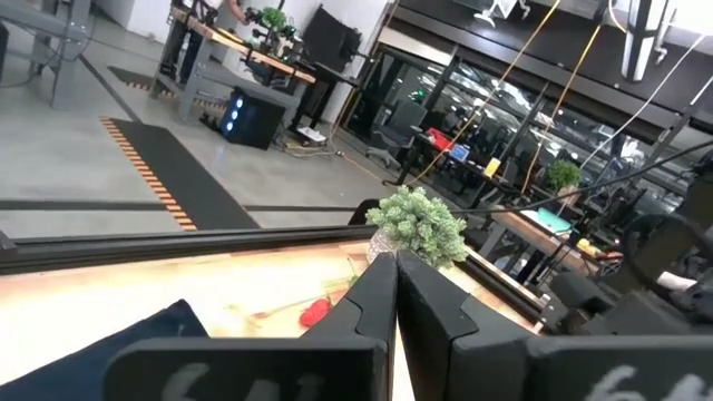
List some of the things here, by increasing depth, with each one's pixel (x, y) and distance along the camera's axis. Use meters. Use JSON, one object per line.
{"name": "dark blue cloth", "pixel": [78, 375], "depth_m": 0.210}
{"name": "wooden workbench", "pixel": [49, 316], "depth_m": 0.252}
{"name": "green potted plant", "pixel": [407, 219], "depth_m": 0.519}
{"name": "wooden workbench", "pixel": [517, 224], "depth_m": 2.052}
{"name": "black floor mat", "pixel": [206, 203], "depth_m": 2.110}
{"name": "green potted plant", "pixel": [563, 176], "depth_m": 2.782}
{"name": "wooden workbench", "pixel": [221, 36], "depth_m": 2.784}
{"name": "black computer tower", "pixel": [247, 120], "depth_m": 3.225}
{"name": "green potted plant", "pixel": [273, 18], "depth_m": 3.234}
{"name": "black floor mat", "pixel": [133, 79], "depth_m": 3.438}
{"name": "red object", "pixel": [441, 142], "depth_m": 4.469}
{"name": "black office chair", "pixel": [398, 135], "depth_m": 4.938}

